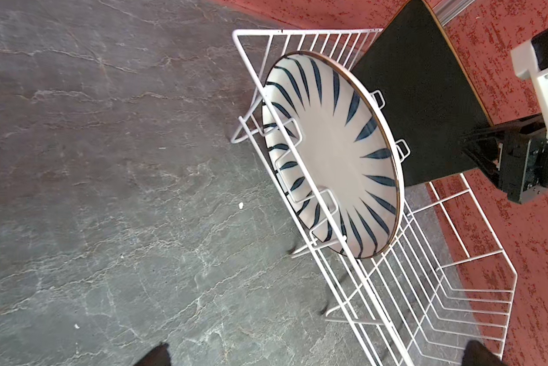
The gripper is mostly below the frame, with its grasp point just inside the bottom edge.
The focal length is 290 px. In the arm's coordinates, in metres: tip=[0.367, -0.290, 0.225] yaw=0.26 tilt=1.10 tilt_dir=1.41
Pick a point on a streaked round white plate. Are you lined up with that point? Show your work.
Streaked round white plate: at (332, 148)
Going straight down, the gripper lands at: (150, 362)
Gap right in the picture ≈ 0.093 m
Gap up in the picture ≈ 0.168 m
Picture right, in the arm's axes = (cos(yaw), sin(yaw)) = (cos(0.26), sin(0.26)) = (0.966, 0.257)
Picture up, in the arm's axes = (-sin(yaw), cos(yaw)) = (-0.257, 0.966)
Move = gap right × picture right + gap up × picture up = 0.093 × (0.966, 0.257) + 0.168 × (-0.257, 0.966) = (0.047, 0.186) m
Target = tip + move = (0.367, -0.290) + (0.047, 0.186) = (0.414, -0.104) m
Distance to move = √(0.047² + 0.186²) = 0.192 m
Lined up (within 0.02 m)? 0.192 ≥ 0.02, so no
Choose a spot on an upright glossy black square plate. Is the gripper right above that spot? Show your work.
Upright glossy black square plate: at (412, 90)
Going straight down, the gripper lands at: (150, 362)
Gap right in the picture ≈ 0.213 m
Gap up in the picture ≈ 0.290 m
Picture right, in the arm's axes = (cos(yaw), sin(yaw)) = (cos(0.26), sin(0.26)) = (0.966, 0.257)
Picture up, in the arm's axes = (-sin(yaw), cos(yaw)) = (-0.257, 0.966)
Move = gap right × picture right + gap up × picture up = 0.213 × (0.966, 0.257) + 0.290 × (-0.257, 0.966) = (0.131, 0.335) m
Target = tip + move = (0.367, -0.290) + (0.131, 0.335) = (0.498, 0.045) m
Distance to move = √(0.131² + 0.335²) = 0.360 m
Lined up (within 0.02 m)? 0.360 ≥ 0.02, so no
